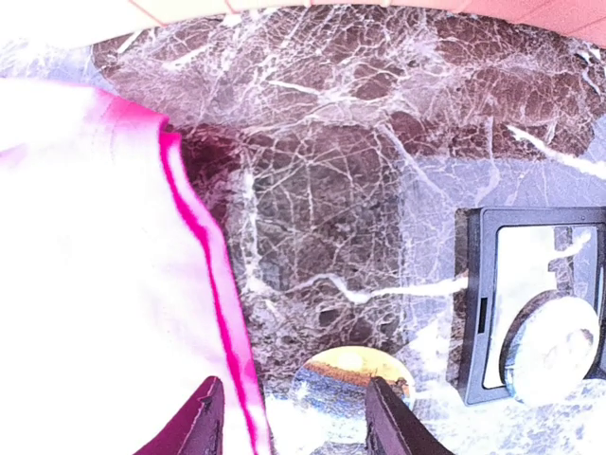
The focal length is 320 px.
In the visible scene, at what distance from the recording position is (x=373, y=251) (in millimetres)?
102

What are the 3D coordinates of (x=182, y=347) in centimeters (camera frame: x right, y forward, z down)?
(-4.0, 10.6, 4.2)

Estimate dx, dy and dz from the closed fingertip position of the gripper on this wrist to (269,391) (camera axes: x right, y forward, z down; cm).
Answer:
(-0.9, 1.3, 0.7)

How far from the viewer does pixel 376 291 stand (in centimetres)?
10.2

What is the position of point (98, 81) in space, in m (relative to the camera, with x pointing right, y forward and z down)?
(-0.081, 0.108, -0.060)

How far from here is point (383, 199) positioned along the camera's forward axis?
101mm

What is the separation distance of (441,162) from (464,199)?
0.015 metres

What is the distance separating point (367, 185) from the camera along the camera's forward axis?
102 millimetres

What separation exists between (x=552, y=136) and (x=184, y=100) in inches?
5.52

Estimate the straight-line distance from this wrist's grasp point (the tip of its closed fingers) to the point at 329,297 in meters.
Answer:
0.033

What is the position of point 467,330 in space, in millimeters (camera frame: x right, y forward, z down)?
(60, 97, 35)

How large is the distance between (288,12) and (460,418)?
0.168 meters

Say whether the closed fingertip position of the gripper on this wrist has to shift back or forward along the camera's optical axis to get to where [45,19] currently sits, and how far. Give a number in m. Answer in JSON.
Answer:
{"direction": "back", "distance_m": 0.028}

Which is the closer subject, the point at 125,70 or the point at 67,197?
the point at 67,197

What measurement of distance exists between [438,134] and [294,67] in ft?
0.177

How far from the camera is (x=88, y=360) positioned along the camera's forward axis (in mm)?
110

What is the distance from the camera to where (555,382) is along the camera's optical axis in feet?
0.270

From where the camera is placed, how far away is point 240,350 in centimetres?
10.4

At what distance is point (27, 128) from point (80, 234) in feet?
0.159

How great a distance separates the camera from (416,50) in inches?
3.86

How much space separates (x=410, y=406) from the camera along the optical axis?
4.03 inches

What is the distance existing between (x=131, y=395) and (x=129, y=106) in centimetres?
11.0

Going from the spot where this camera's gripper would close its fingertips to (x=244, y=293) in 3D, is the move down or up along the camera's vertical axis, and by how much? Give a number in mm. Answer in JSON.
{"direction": "up", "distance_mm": 30}
